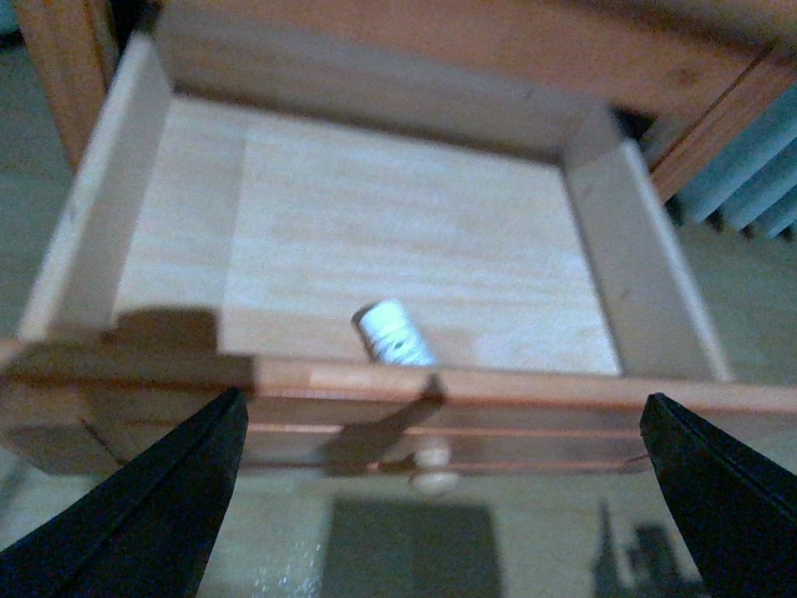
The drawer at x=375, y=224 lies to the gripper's left.
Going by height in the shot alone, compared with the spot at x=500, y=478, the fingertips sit higher.
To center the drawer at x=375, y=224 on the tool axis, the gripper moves 2.6 cm to the left and 7.3 cm down.
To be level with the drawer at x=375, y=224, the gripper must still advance 29.9 cm.
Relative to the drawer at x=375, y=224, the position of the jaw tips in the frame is lower.
